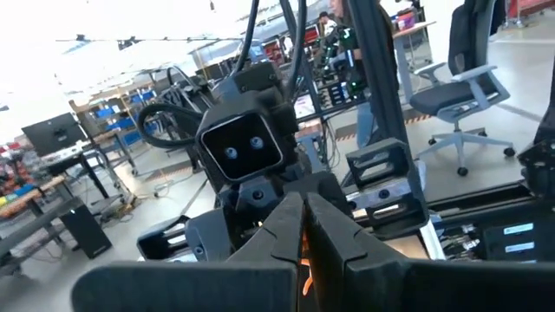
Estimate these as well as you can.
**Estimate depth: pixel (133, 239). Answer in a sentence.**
Along the camera's viewing axis, pixel (133, 239) is 3.081 m out.

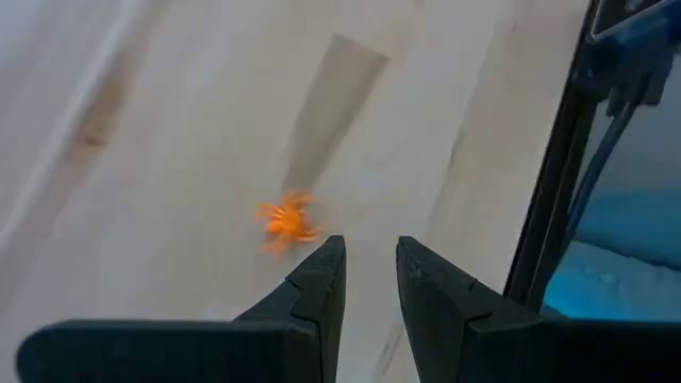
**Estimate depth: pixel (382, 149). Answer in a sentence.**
Along the camera's viewing axis, pixel (382, 149) is 0.180 m out.

